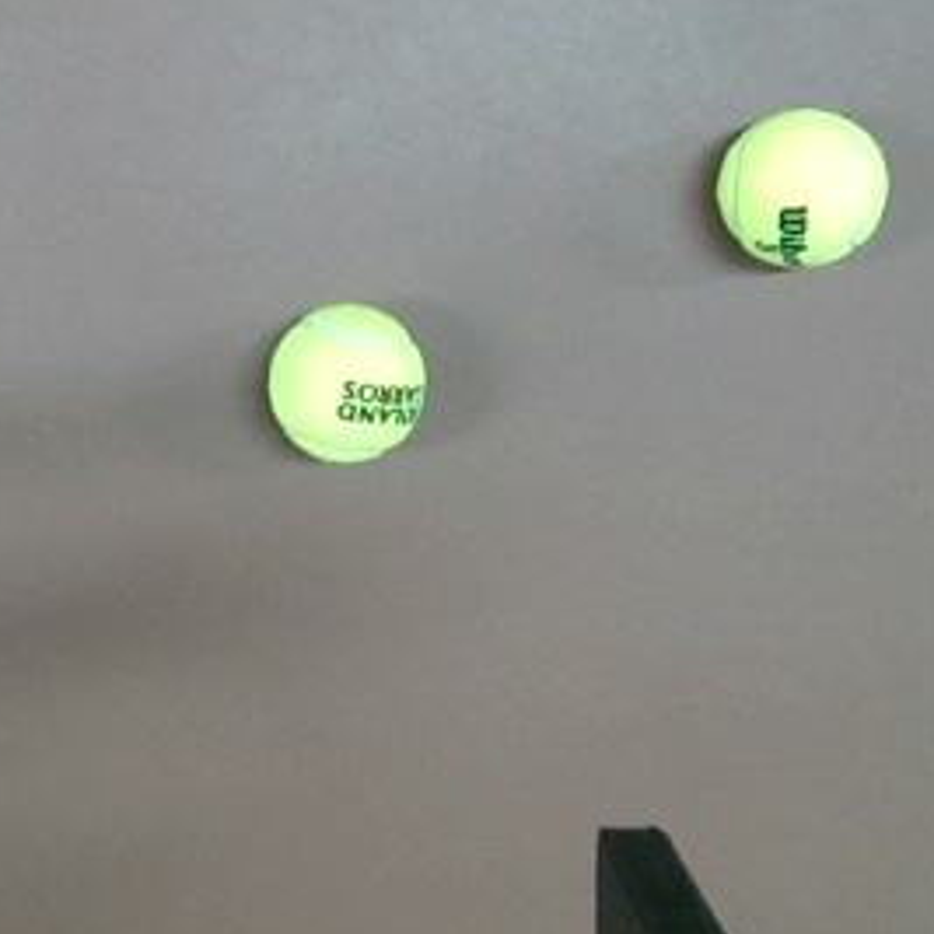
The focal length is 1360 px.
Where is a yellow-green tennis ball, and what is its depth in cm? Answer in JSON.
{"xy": [344, 390], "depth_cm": 56.8}
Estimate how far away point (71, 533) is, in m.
0.638
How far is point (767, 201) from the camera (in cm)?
56.0
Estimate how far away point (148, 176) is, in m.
0.615
